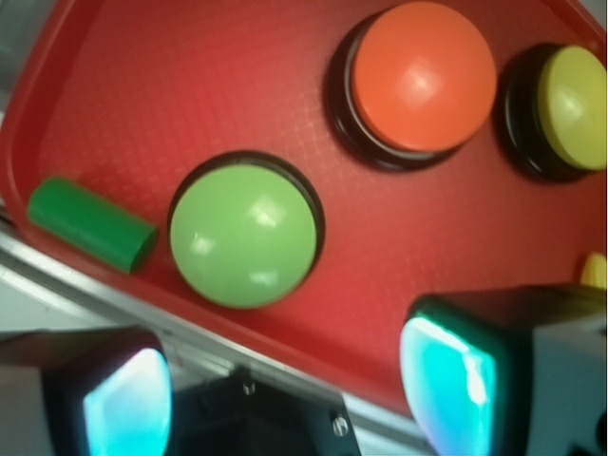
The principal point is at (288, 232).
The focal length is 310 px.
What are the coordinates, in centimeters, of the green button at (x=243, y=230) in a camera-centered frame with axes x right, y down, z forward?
(-2.1, -0.1, 14.6)

